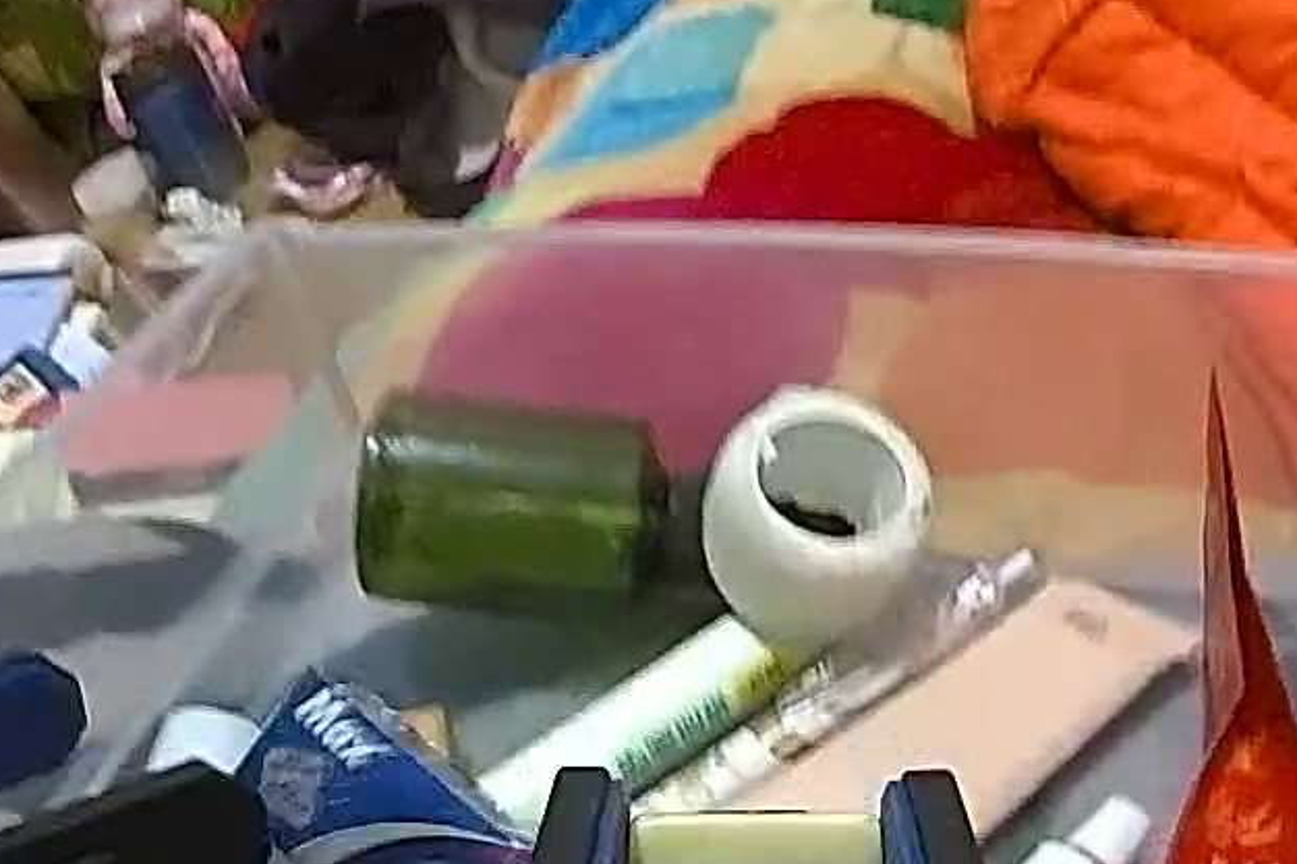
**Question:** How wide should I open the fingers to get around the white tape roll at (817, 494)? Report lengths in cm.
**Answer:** 3.8

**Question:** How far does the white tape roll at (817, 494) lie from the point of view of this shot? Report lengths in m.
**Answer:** 0.225

